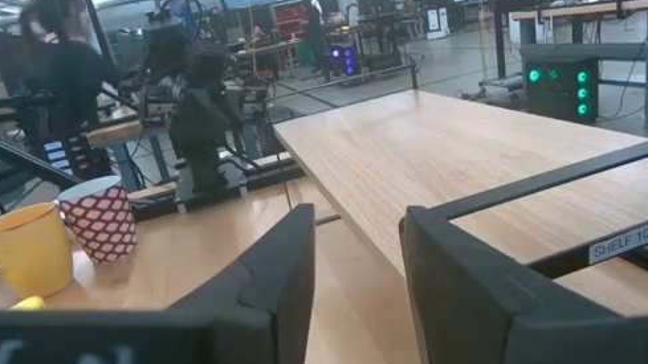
The additional distance from the camera to point (318, 246), beyond point (422, 155), is 8.2 inches.
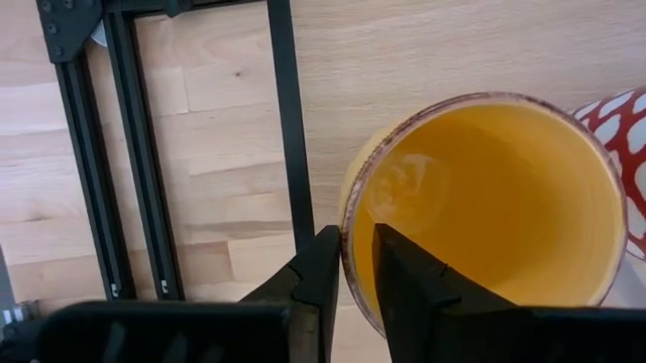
The additional distance from the camera to the orange mug located at (485, 202), beyond point (389, 328), is 2.3 inches.
